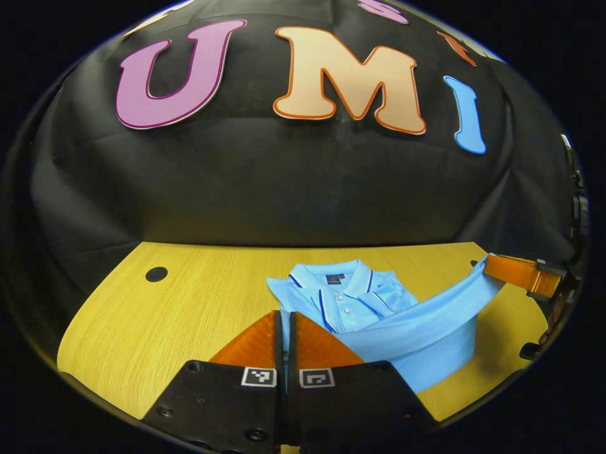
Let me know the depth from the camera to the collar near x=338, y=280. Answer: I'd say 38.2 cm.
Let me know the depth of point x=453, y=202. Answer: I'd say 43.0 cm.
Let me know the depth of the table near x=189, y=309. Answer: I'd say 27.3 cm.
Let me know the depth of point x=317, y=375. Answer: I'd say 6.0 cm.
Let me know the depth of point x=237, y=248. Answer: I'd say 46.5 cm.
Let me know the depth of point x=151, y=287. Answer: I'd say 30.0 cm.
